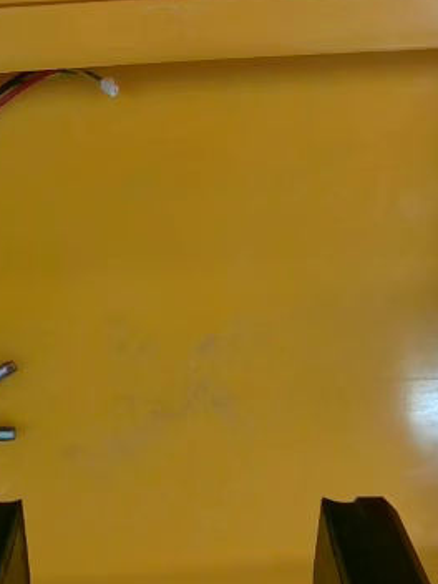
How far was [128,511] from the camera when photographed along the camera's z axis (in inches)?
11.51

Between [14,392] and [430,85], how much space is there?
7.63 inches

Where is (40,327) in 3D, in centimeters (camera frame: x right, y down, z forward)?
(-6.8, 1.3, 25.0)

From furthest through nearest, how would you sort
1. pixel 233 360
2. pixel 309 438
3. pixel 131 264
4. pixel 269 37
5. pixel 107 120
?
pixel 309 438, pixel 233 360, pixel 131 264, pixel 107 120, pixel 269 37

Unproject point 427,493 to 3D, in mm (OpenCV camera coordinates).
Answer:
(90, 87, 306)

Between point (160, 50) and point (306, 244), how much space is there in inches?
4.52

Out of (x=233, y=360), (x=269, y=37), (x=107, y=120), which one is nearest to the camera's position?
(x=269, y=37)

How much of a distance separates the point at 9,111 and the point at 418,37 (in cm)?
13.3

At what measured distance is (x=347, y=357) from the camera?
27.0 centimetres

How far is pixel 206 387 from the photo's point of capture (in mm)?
269

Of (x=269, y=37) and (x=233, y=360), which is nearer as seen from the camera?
(x=269, y=37)

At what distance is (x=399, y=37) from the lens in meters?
0.154

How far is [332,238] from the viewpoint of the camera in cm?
24.6

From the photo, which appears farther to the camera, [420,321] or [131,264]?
[420,321]

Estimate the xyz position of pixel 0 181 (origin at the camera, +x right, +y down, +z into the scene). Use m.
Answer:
(-0.077, -0.039, 0.223)

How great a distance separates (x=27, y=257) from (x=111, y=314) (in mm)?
38

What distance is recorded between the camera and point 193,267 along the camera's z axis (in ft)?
0.806

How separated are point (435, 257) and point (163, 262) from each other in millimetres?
103

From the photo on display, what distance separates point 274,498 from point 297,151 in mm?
153

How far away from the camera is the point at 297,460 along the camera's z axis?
0.952ft

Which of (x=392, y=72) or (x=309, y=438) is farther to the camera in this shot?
(x=309, y=438)

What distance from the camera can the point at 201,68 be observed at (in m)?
0.214

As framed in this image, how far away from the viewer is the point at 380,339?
0.880 ft
